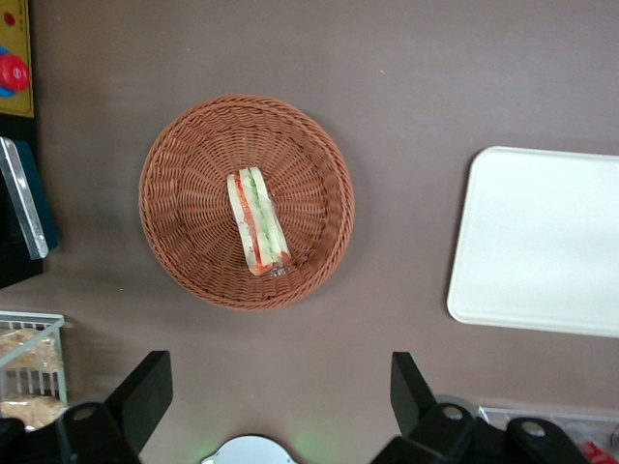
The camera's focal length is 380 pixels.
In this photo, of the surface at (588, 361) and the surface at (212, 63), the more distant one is the surface at (588, 361).
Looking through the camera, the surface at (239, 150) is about 20.7 inches away.
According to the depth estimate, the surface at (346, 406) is 24.9 inches from the camera.
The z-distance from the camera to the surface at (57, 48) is 20.4 inches.
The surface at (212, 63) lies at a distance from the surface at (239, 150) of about 4.9 inches.
